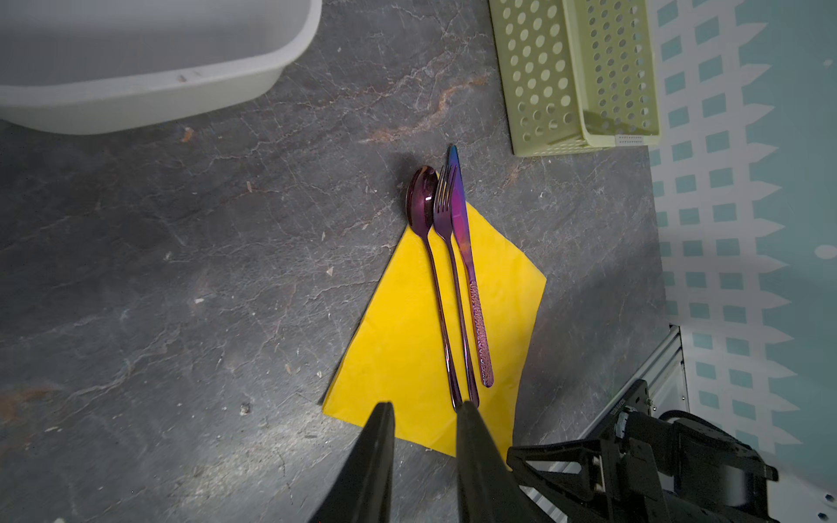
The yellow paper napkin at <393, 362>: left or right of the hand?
left
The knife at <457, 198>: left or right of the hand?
right
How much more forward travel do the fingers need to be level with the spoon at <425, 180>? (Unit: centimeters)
17.2cm
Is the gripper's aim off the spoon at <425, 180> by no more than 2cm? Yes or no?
no
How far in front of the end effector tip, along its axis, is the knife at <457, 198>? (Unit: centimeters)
20.8cm
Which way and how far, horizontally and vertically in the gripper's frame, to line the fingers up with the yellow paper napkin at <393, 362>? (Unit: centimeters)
left 2.2cm, down 9.2cm
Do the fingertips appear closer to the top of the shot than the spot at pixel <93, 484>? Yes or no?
yes
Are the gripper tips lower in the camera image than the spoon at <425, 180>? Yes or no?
yes
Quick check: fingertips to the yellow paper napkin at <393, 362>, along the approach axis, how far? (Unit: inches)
4.5in
